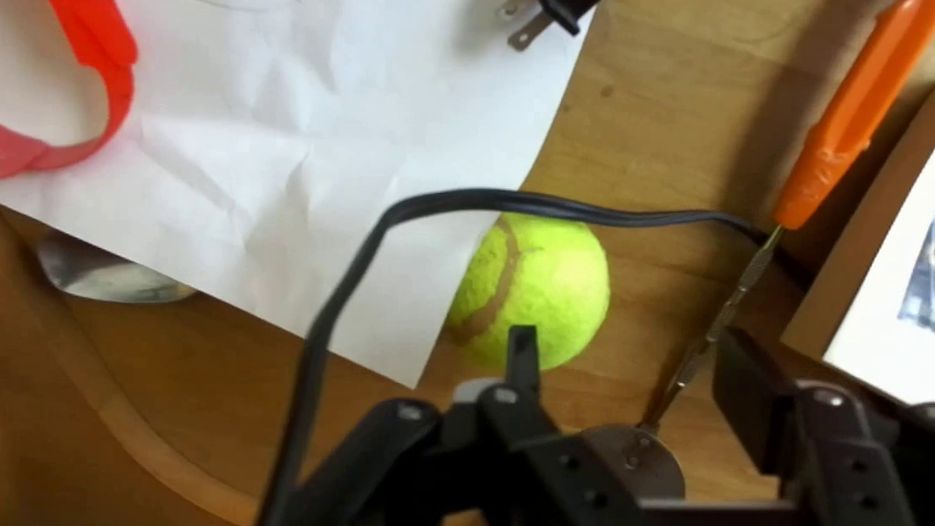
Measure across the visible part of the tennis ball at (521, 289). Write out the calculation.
Physical size: about 5.1 cm
Edge pixels: (468, 266), (601, 324)
Size in the image = sqrt((601 - 468)^2 + (324 - 266)^2) = 145 px
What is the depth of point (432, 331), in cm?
19.2
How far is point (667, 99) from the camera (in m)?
0.22
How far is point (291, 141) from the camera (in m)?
0.23
